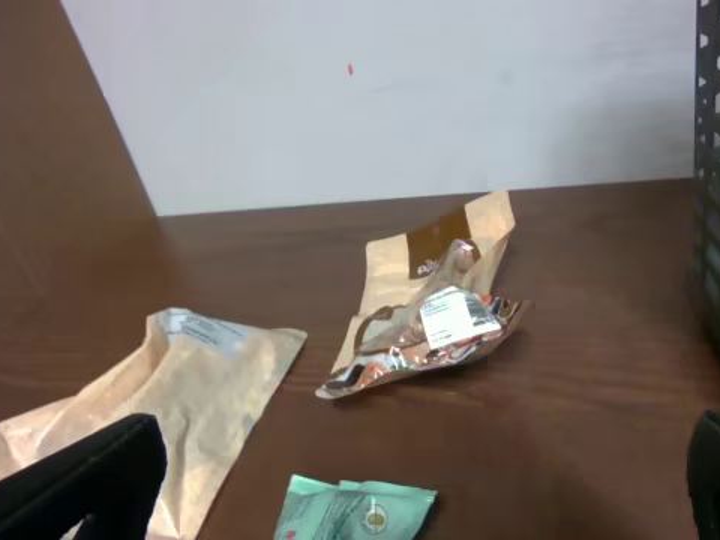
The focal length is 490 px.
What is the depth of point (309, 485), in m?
0.283
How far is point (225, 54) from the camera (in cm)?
59.5
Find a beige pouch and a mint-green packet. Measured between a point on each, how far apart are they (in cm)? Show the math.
Beige pouch: at (203, 372), depth ~ 35.1 cm
Mint-green packet: at (353, 510), depth ~ 23.2 cm
Offset across the image ~ 12.6 cm
Depth offset = 35.1 - 23.2 = 11.9 cm
Distance = sqrt(offset across the image**2 + depth offset**2) = sqrt(12.6**2 + 11.9**2) = 17.3 cm
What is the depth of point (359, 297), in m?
0.461
